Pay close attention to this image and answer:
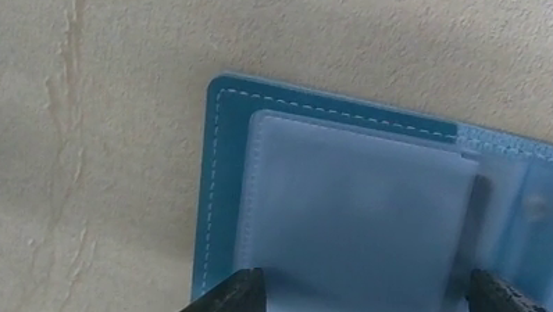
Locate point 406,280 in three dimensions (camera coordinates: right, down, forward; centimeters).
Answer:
(3.2, 3.1, 14.4)

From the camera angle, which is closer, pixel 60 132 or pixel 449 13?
pixel 449 13

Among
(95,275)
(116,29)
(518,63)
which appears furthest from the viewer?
(95,275)

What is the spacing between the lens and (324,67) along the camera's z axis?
140 millimetres

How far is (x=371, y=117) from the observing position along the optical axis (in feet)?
0.451

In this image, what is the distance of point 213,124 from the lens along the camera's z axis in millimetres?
152

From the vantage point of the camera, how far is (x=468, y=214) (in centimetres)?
13.4

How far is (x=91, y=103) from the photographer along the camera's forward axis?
16.3 centimetres

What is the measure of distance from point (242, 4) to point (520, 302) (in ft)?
0.292

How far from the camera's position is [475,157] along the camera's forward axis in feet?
0.429

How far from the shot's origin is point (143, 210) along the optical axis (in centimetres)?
16.9

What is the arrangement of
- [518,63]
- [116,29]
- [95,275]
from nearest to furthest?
1. [518,63]
2. [116,29]
3. [95,275]

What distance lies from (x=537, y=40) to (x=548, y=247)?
47 millimetres

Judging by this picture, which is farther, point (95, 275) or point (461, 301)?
point (95, 275)

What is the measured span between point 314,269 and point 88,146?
0.222 ft

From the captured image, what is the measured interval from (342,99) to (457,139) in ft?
0.092

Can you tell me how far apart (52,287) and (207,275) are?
5.4 centimetres

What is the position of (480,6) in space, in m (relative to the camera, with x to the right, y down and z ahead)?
(0.044, -0.032, 0.125)

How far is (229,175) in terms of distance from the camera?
152 mm

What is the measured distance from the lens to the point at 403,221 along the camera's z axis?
0.140 metres

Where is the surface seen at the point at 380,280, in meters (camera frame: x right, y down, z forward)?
(0.026, 0.031, 0.147)

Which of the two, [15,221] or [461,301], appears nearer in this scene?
[461,301]
